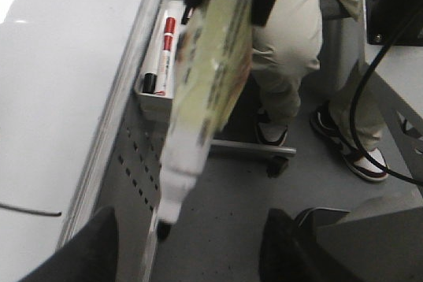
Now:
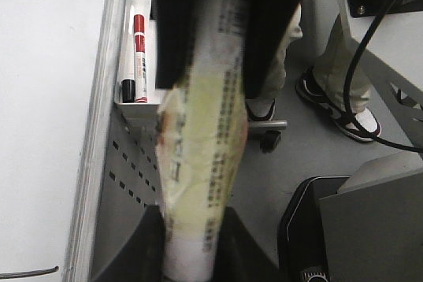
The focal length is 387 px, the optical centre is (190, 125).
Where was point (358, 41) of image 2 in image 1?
[370, 63]
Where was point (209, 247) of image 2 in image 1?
[202, 144]
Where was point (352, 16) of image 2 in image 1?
[369, 42]
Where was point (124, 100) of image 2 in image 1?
[144, 91]
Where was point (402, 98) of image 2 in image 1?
[408, 129]
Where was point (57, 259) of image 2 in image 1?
[61, 206]
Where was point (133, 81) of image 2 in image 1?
[155, 76]
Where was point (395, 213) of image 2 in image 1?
[389, 247]
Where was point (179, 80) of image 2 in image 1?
[202, 2]
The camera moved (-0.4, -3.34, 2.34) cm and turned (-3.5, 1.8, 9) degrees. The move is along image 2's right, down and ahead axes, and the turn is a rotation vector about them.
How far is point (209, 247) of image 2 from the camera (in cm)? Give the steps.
Match in image 1: (202, 144)
Lens distortion: small
Without the rotation = (202, 144) rotated by (3.5, -1.8, -9) degrees = (191, 119)
Disparity in y = 119 - 247 = -128 px
Pixels from centre = 119 - 125 = -6 px
Depth = (focal length * move down - pixels from centre * move ahead) / disparity = (387 * (-3.34) - (-6) * 2.34) / (-128) = (-1292.58 - (-14.04)) / (-128) = -1278.54 / (-128) = 10.0 cm
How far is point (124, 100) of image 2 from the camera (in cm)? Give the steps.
Match in image 1: (144, 91)
Lens distortion: small
Without the rotation = (144, 91) rotated by (3.5, -1.8, -9) degrees = (125, 76)
Disparity in y = 76 - 100 = -24 px
Pixels from centre = 76 - 125 = -49 px
Depth = (focal length * move down - pixels from centre * move ahead) / disparity = (387 * (-3.34) - (-49) * 2.34) / (-24) = (-1292.58 - (-114.66)) / (-24) = -1177.92 / (-24) = 49.1 cm
